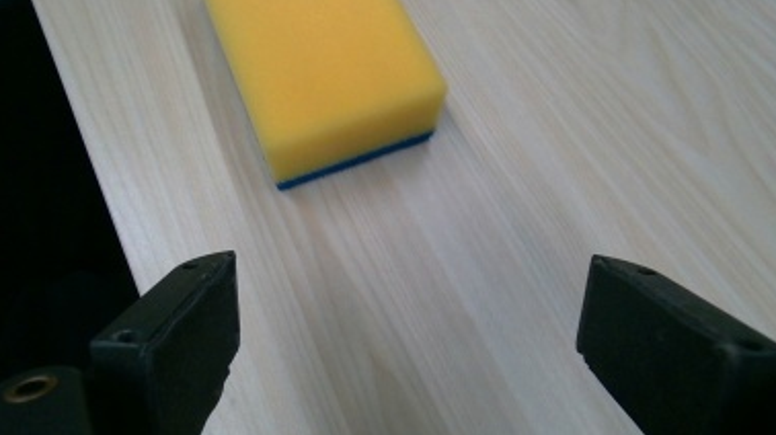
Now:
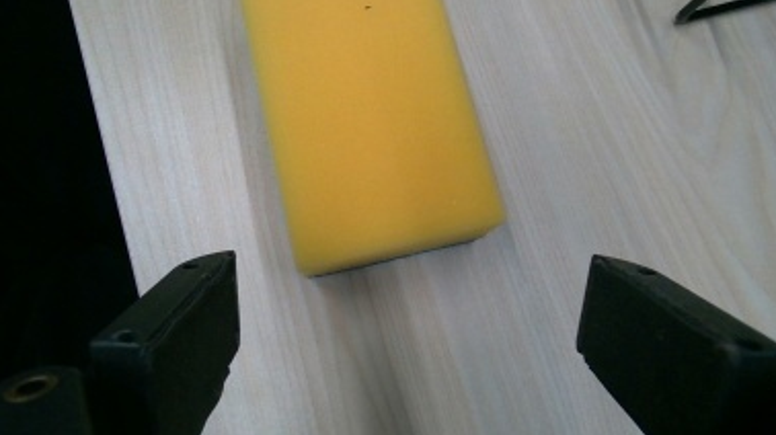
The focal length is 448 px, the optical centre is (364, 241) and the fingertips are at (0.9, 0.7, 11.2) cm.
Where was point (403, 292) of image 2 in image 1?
[375, 199]
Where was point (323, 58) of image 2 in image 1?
out of view
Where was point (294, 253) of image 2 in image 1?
[262, 153]
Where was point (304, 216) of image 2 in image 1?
[269, 105]
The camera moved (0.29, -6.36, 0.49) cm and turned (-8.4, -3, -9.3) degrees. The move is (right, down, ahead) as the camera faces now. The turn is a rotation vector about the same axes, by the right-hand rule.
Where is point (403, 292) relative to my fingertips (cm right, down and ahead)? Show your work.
In image 1: (375, 199)
Lens distortion: small
Corrected for the turn = (375, 199) rotated by (8.4, 3, 9.3) degrees = (411, 136)
Disparity in y = 136 - 292 = -156 px
Pixels from centre = 136 - 241 = -105 px
Depth = (focal length * move down - pixels from centre * move ahead) / disparity = (448 * (-6.36) - (-105) * 0.49) / (-156) = (-2849.28 - (-51.45)) / (-156) = -2797.83 / (-156) = 17.9 cm
Right of the camera = (x - centre x) * depth / focal length = (403 - 364) * 17.9 / 448 = 1.6 cm
Down from the camera = (y - centre y) * depth / focal length = (292 - 241) * 17.9 / 448 = 2.0 cm
From the fingertips = (right, down, depth) - fingertips = (1.6, 2.0, 17.9) - (0.9, 0.7, 11.2) = (0.7, 1.3, 6.7) cm
Would the fingertips close on that exact spot? no
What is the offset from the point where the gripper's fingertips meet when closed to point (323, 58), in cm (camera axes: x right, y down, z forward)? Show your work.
In image 1: out of view, so can't triangulate
Depth by eye ~ 14.8 cm
Right of the camera = (x - centre x) * depth / focal length = (323 - 364) * 14.8 / 448 = -1.4 cm
Down from the camera = (y - centre y) * depth / focal length = (58 - 241) * 14.8 / 448 = -6.0 cm
From the fingertips = (right, down, depth) - fingertips = (-1.4, -6.0, 14.8) - (0.9, 0.7, 11.2) = (-2.3, -6.7, 3.6) cm
Would the fingertips close on that exact spot? no
